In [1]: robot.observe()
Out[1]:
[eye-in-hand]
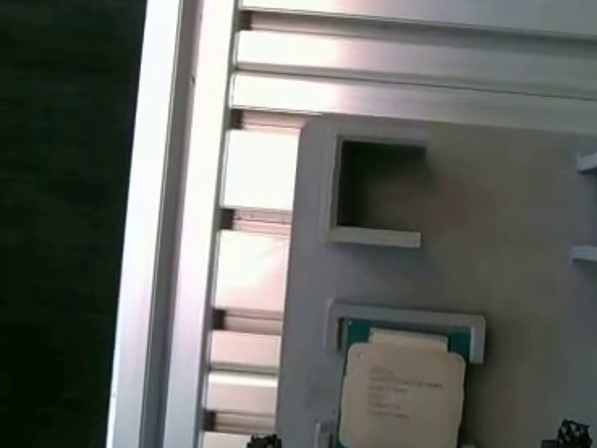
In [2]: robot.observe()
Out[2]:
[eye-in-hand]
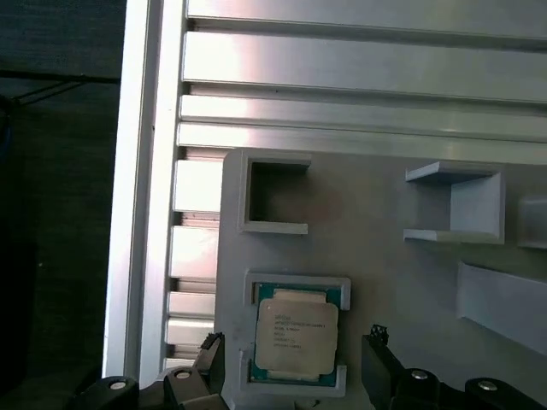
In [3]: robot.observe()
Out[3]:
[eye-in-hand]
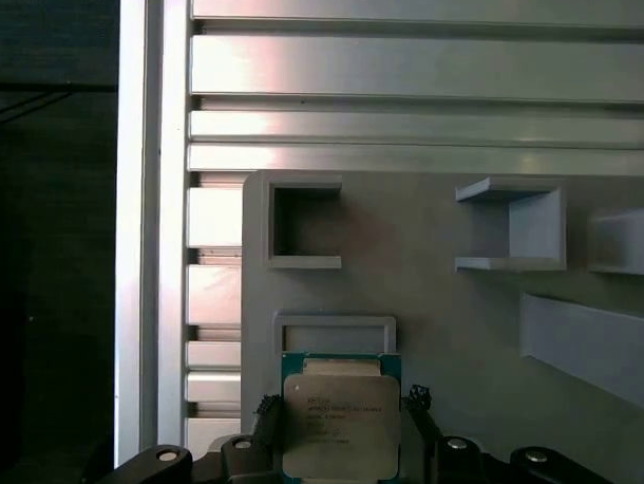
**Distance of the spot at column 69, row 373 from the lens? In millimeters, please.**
about 1030 mm

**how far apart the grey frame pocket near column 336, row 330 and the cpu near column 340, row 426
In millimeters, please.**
about 53 mm

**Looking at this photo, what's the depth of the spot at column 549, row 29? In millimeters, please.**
about 222 mm

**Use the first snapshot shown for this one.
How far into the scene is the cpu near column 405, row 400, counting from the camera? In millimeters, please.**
about 228 mm

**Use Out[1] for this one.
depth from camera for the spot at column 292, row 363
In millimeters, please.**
about 249 mm

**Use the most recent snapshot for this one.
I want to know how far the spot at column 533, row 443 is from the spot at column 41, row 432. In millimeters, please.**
about 1213 mm

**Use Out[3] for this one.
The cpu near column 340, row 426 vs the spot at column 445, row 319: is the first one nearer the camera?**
yes

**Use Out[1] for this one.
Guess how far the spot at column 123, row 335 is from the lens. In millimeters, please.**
about 264 mm

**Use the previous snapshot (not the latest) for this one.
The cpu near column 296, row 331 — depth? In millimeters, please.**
about 180 mm

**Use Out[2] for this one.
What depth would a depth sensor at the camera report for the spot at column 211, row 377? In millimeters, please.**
about 116 mm

